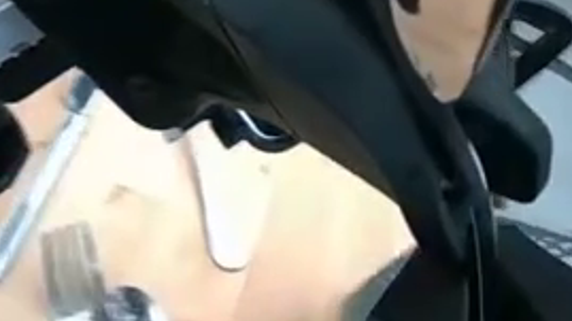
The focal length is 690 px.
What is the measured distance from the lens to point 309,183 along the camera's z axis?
48.7 centimetres

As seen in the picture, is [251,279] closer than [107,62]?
No

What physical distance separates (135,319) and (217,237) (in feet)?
0.242

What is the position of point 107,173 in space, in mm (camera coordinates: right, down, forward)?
(-105, 7, 436)

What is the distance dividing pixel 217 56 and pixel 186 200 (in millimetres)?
343

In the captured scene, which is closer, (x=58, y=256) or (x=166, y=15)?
(x=166, y=15)

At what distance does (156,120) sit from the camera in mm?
146

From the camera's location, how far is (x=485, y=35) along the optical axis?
0.078m

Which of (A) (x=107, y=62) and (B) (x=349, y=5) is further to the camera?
(A) (x=107, y=62)

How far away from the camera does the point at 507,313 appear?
0.255ft

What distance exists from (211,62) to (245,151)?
365 millimetres

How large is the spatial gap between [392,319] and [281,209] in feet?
1.304

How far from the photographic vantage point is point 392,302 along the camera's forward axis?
7.6 cm

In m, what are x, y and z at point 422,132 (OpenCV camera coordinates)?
(0.018, -0.004, 0.090)

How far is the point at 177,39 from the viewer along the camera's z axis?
0.117 m

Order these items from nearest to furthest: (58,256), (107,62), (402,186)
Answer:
(402,186) → (107,62) → (58,256)

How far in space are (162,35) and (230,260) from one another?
33.1 centimetres

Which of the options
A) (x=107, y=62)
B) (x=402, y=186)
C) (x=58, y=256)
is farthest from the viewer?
(x=58, y=256)

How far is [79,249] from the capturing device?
40.9 centimetres

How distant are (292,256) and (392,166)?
0.370 metres

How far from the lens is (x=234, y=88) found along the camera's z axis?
0.116 m

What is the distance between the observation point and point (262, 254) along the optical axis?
0.449 meters

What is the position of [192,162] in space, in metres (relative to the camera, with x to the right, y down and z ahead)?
(-0.058, 0.001, 0.461)
